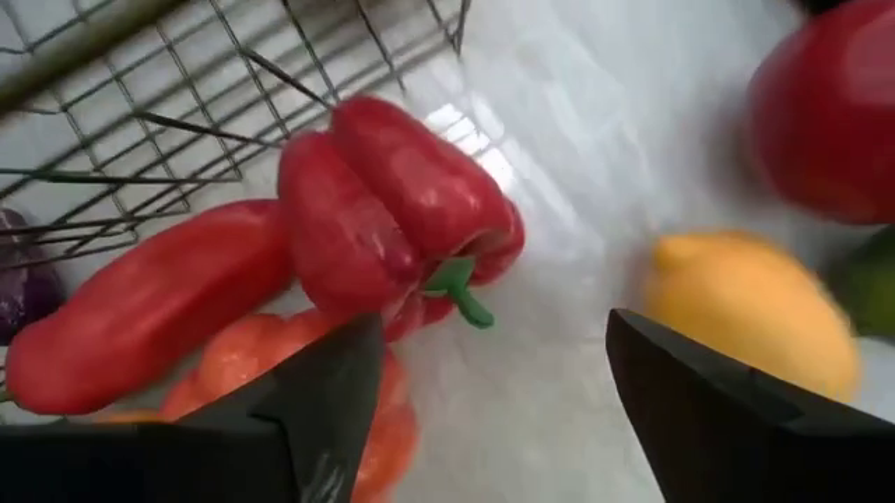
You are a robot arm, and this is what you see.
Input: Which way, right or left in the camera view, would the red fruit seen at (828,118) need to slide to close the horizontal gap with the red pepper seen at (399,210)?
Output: left
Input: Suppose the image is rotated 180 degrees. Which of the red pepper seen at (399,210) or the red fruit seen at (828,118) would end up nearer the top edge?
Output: the red pepper
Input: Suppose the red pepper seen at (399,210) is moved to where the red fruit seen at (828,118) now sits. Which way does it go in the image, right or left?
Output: right
